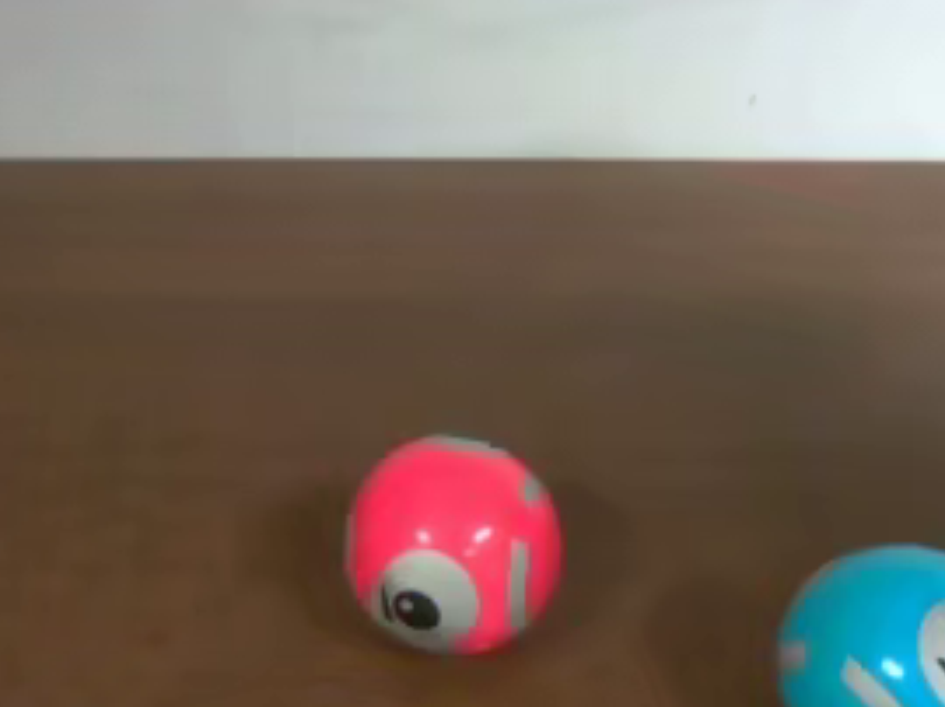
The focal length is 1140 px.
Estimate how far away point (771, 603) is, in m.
0.334
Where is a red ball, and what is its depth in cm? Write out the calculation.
Pixel: (456, 530)
Edge pixels: (453, 439), (453, 652)
Span in pixels = 652 - 439 = 213 px
Actual span ≈ 5.6 cm
Depth = focal length · actual span / span in pixels = 1140 · 5.6 / 213 = 30.0 cm
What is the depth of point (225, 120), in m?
0.615
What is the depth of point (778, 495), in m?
0.377
